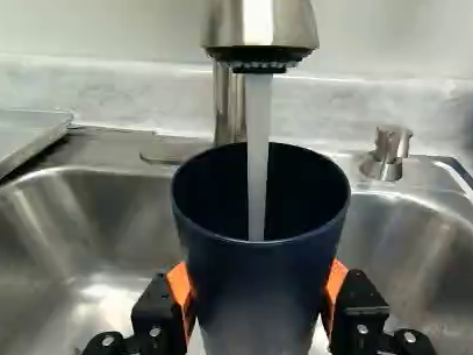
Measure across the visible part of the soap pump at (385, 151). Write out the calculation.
Physical span ≈ 6.6 cm
Edge pixels: (377, 179), (394, 126)
Apparent span = √((394 - 377)² + (179 - 126)²) = 56 px
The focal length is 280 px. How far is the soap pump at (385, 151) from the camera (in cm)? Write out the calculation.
Depth = focal length · physical span / apparent span = 280 · 6.6 / 56 = 33.0 cm
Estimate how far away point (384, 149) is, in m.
0.34
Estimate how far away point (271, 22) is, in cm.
10.5
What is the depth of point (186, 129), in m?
0.44
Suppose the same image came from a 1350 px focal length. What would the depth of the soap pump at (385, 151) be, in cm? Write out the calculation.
Depth = focal length · physical span / apparent span = 1350 · 6.6 / 56 = 159.1 cm
